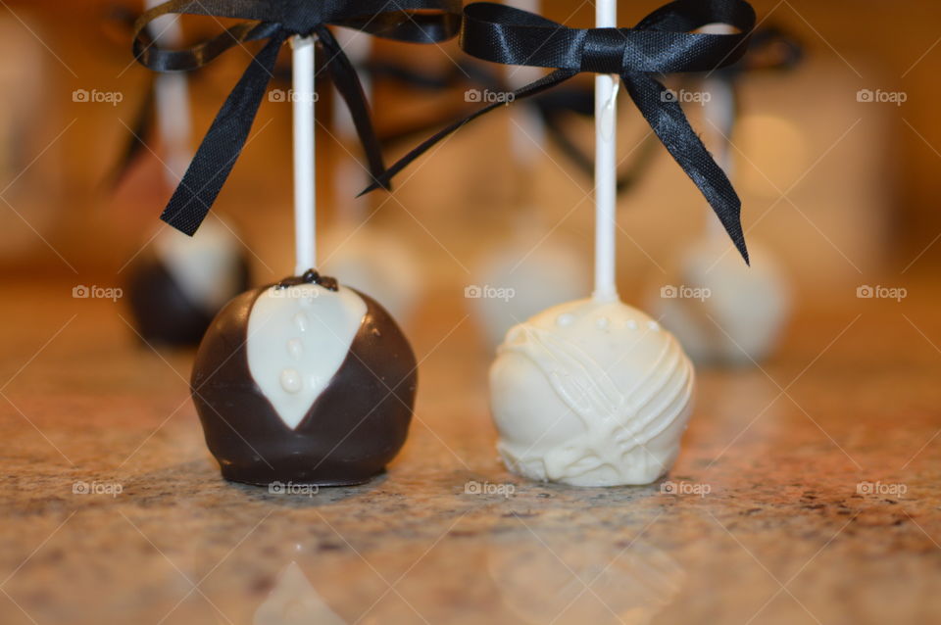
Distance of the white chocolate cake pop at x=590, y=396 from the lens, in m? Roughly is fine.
~0.29 m
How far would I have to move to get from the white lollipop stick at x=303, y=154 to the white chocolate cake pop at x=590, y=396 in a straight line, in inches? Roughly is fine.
~3 in
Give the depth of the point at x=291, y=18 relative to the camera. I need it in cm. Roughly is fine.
~30 cm
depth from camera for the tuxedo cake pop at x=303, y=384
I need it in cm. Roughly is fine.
~29 cm
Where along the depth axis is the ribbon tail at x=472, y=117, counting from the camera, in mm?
~292 mm
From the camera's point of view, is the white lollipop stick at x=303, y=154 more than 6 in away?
yep
